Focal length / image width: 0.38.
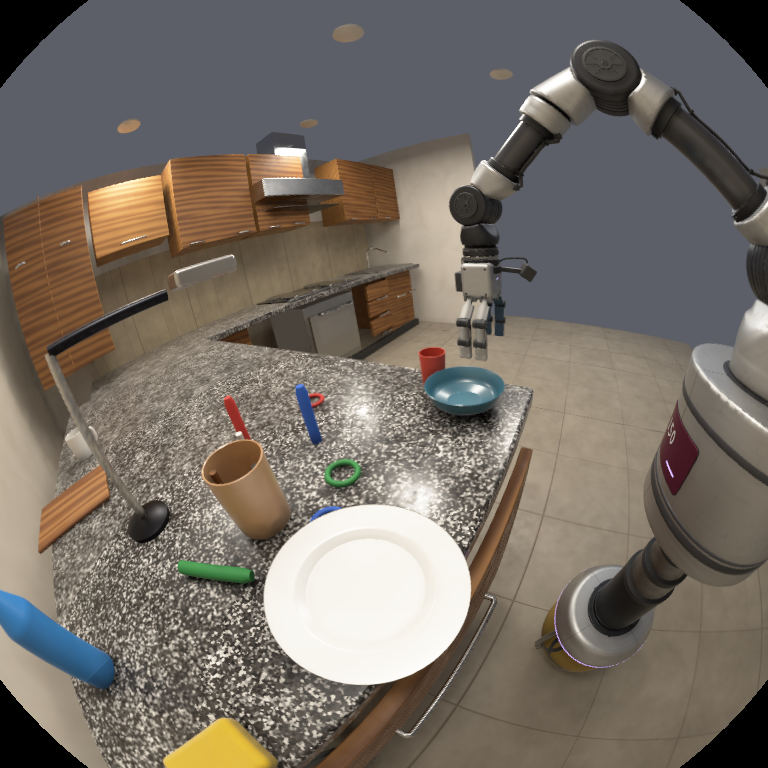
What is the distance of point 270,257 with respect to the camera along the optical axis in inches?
116.62

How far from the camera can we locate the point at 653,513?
298 millimetres

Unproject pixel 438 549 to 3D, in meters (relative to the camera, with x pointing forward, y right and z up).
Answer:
(0.328, 0.070, -0.211)

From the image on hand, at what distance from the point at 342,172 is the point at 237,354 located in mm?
2749

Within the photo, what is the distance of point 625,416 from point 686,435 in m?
2.076

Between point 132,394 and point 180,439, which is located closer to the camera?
point 180,439

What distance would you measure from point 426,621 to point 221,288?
3139 mm

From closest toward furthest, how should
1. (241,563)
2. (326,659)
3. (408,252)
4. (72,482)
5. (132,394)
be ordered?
1. (326,659)
2. (241,563)
3. (72,482)
4. (132,394)
5. (408,252)

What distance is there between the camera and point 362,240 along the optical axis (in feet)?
13.641

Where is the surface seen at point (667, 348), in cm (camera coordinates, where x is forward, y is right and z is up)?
(253.3, 373.2, 46.7)

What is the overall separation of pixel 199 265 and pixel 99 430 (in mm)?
993

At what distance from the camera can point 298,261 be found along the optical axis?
10.821 feet

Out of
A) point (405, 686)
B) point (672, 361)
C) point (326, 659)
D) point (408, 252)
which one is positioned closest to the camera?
point (326, 659)

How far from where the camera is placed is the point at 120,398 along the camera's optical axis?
3.436ft

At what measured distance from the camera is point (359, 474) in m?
0.486

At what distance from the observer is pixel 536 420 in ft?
6.308

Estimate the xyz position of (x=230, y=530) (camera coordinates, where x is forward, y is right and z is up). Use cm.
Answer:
(39.9, -25.6, -24.5)

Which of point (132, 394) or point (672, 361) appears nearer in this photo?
point (132, 394)

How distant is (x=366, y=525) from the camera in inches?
14.92

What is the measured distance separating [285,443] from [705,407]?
75.0 centimetres

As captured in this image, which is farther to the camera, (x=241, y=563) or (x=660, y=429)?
(x=660, y=429)

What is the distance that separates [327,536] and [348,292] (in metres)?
2.948

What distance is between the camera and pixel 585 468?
1425 mm
